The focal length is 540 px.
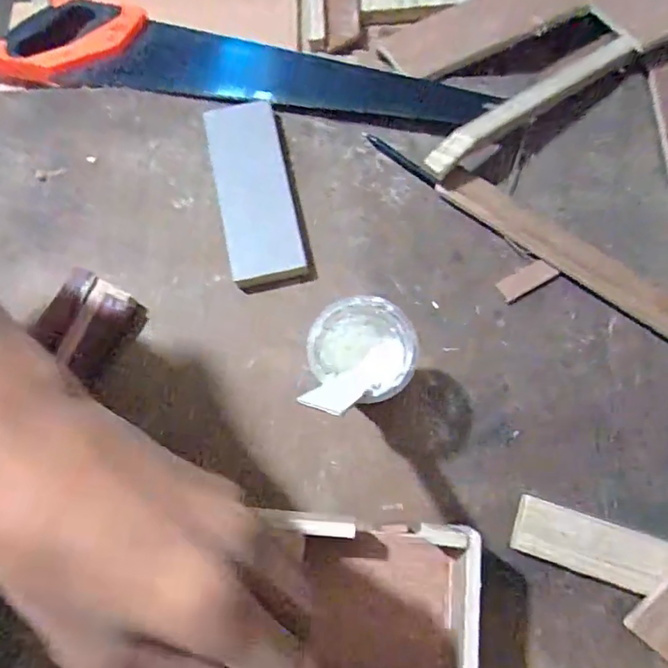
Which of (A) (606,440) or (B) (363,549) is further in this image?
(A) (606,440)

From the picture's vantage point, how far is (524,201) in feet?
1.550

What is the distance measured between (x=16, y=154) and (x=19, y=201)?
5.1 centimetres

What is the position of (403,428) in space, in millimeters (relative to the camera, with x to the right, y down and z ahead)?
(55, 75, 430)

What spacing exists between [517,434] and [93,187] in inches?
17.17

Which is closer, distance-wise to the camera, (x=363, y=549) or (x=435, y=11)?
(x=363, y=549)

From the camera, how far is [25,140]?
52.2 cm

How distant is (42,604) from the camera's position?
0.554 feet

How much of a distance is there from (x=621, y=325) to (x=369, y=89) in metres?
0.304

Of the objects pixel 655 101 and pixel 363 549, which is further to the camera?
pixel 655 101

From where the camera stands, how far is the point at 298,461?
16.72 inches

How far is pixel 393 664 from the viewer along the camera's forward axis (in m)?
0.338

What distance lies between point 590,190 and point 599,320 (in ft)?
0.381

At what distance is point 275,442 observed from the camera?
0.430 m

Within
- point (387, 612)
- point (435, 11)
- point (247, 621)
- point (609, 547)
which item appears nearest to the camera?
point (247, 621)

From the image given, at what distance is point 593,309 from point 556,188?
0.111 m

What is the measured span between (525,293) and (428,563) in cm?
23.4

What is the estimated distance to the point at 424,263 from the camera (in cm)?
46.3

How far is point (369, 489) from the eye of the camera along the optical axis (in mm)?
419

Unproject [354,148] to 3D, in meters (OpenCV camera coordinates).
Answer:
(0.019, -0.172, 0.498)

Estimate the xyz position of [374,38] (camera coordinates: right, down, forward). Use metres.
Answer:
(0.043, -0.313, 0.573)

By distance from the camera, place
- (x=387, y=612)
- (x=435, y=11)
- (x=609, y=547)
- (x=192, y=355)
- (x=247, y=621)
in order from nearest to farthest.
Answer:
(x=247, y=621) < (x=387, y=612) < (x=609, y=547) < (x=192, y=355) < (x=435, y=11)

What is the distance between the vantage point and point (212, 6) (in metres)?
0.636
